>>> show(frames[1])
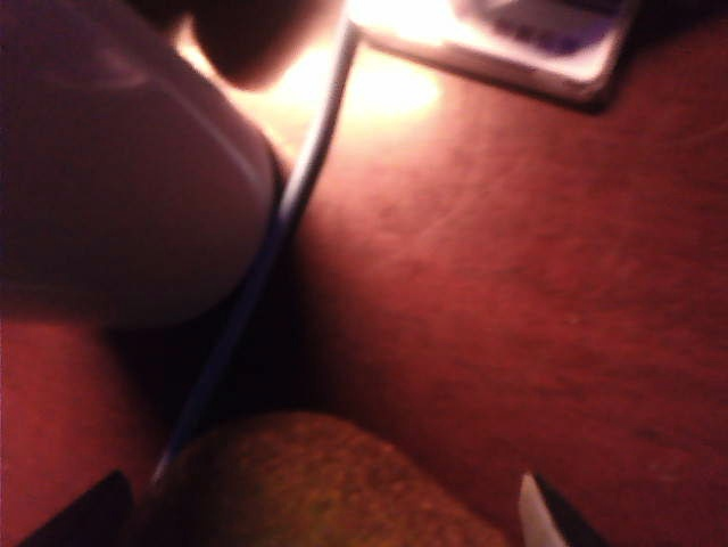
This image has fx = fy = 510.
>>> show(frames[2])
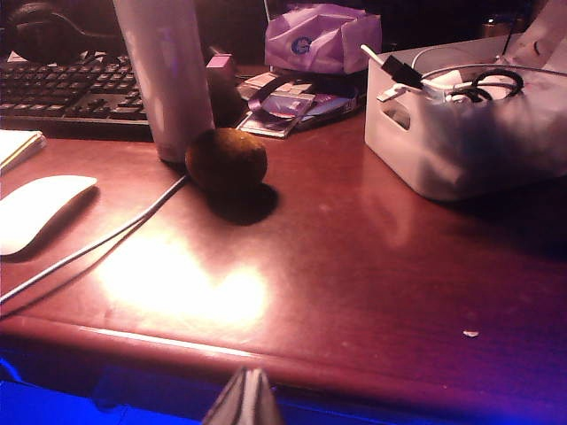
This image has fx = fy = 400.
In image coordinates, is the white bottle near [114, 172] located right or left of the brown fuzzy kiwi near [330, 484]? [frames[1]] left
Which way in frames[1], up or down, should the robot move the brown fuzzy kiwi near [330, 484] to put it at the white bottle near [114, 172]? up
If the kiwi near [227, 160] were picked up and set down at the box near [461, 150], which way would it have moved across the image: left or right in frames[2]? right
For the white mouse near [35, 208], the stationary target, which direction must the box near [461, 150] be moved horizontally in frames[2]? left
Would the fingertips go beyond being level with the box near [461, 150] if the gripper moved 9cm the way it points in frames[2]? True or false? False
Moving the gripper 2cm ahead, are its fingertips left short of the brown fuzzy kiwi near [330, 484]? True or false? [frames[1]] False
